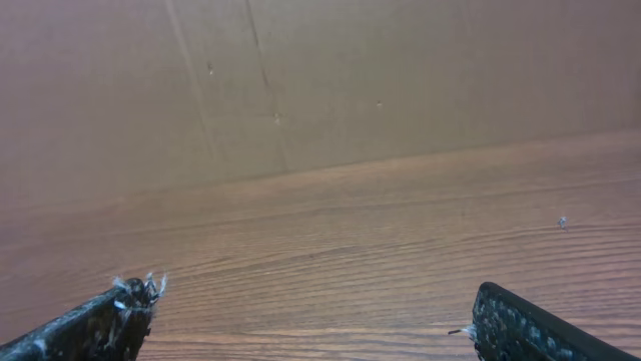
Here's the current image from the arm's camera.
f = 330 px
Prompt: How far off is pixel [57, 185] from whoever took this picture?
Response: Its depth is about 29.4 inches.

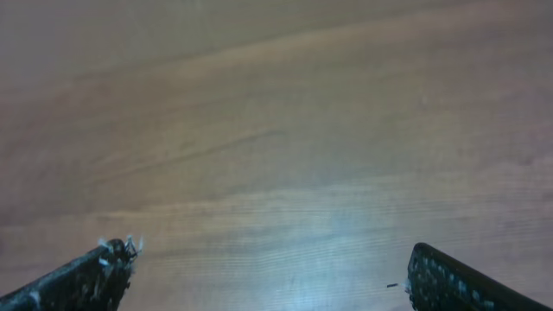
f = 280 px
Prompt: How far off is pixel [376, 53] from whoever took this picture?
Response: Its depth is about 21.4 inches.

